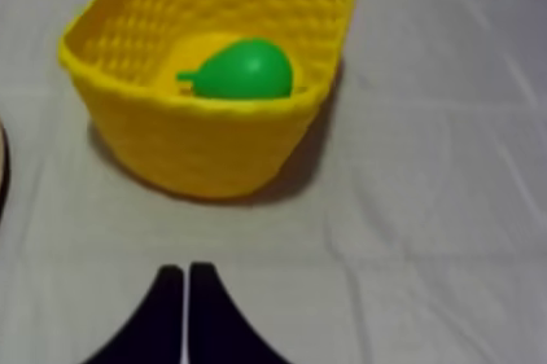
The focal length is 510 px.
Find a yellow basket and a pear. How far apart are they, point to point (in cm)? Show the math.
Yellow basket: pixel (144, 134), depth: about 30.8 cm
Pear: pixel (241, 68), depth: about 37.0 cm
Difference in the image plane: about 8.4 cm
Depth difference = 37.0 - 30.8 = 6.2 cm
Straight-line distance = sqrt(difference in the image plane^2 + depth difference^2) = sqrt(8.4^2 + 6.2^2) = 10.4 cm
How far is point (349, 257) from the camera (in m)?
0.33
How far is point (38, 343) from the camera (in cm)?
29.2
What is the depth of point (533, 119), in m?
0.41
